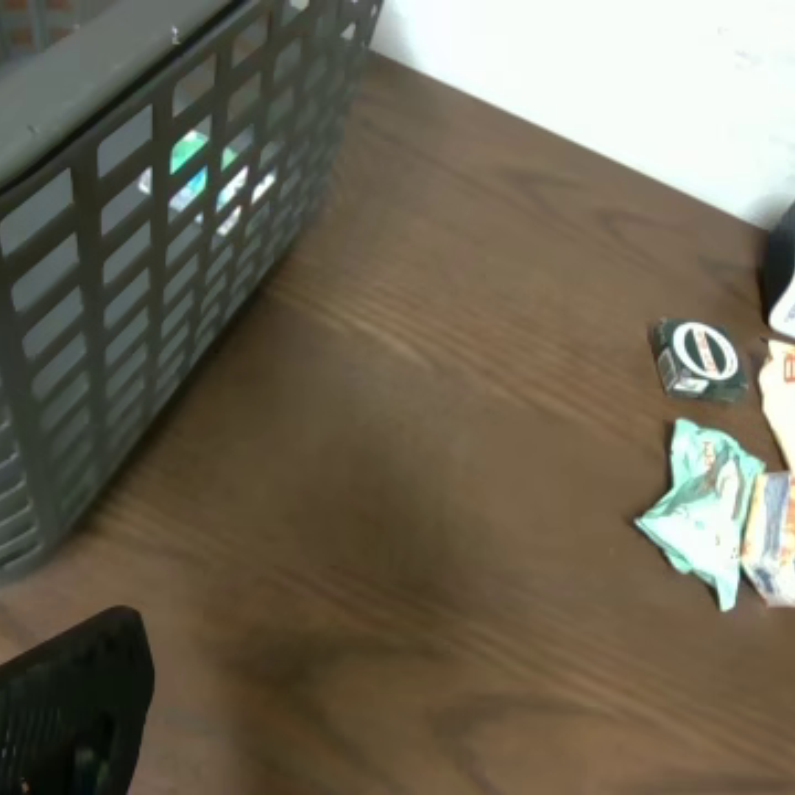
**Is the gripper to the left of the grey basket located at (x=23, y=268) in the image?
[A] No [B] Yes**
[A] No

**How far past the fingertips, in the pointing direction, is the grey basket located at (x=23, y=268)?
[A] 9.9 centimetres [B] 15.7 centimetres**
[A] 9.9 centimetres

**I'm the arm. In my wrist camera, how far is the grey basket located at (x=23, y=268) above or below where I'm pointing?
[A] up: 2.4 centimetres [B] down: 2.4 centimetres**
[A] up: 2.4 centimetres

